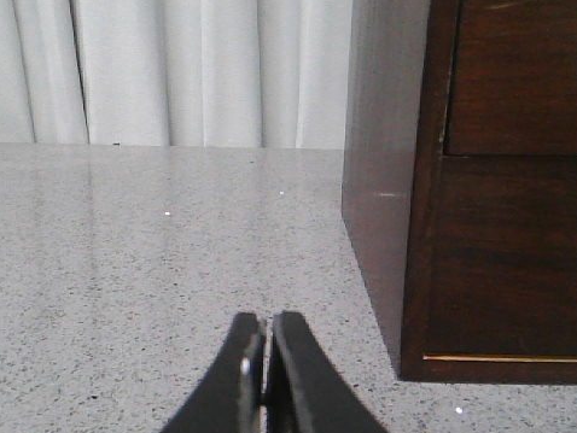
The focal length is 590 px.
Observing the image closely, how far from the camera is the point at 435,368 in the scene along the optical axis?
0.303 m

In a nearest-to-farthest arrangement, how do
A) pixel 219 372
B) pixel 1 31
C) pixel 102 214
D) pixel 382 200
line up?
pixel 219 372 → pixel 382 200 → pixel 102 214 → pixel 1 31

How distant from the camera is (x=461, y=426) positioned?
0.276m

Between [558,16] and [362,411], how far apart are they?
0.732 ft

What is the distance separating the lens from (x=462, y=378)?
0.304 meters

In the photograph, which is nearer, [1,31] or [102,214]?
[102,214]

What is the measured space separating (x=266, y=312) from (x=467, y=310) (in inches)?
4.88

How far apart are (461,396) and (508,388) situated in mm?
25

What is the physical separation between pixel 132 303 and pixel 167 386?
3.62 inches

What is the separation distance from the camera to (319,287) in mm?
400

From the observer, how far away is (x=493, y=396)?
29.7 cm

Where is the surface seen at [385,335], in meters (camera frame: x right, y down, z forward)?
(0.053, 0.065, 0.331)

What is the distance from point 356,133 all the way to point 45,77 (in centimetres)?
47.5

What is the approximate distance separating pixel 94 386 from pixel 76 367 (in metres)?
0.021

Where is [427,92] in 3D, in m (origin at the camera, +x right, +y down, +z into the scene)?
(0.060, -0.054, 0.258)

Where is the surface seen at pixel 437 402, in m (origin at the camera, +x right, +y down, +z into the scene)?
(0.070, 0.088, 0.291)

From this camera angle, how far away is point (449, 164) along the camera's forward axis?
0.880ft

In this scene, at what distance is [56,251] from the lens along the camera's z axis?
446mm

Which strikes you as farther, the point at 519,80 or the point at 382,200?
the point at 382,200

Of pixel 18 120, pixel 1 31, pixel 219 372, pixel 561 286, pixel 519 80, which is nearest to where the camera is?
pixel 219 372

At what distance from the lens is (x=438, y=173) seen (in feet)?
0.883

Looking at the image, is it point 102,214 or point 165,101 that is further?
point 165,101

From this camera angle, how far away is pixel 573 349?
30.1 centimetres
